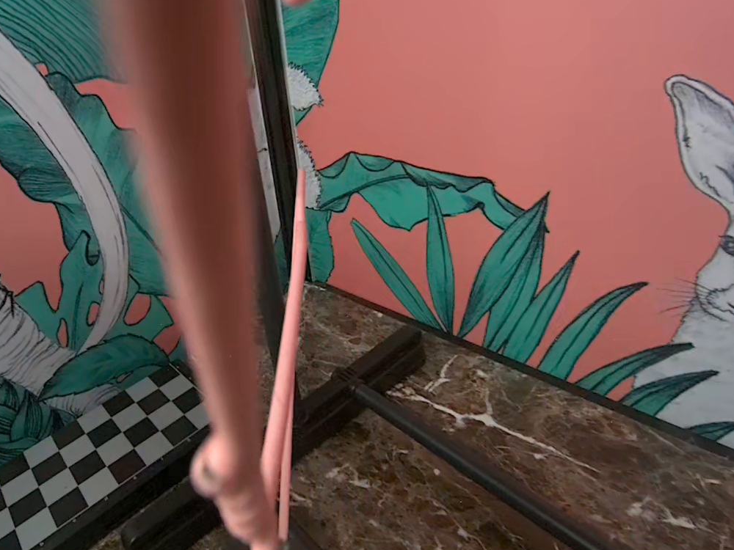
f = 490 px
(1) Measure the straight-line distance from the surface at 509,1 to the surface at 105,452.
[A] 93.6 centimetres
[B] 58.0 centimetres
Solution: [B] 58.0 centimetres
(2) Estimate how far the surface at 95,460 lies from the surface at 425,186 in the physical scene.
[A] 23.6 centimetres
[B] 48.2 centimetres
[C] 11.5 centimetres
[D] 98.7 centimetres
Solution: [B] 48.2 centimetres
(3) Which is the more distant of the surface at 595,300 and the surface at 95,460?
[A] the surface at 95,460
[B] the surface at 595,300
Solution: [B] the surface at 595,300
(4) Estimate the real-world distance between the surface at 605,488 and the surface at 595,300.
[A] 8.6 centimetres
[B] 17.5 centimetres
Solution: [B] 17.5 centimetres
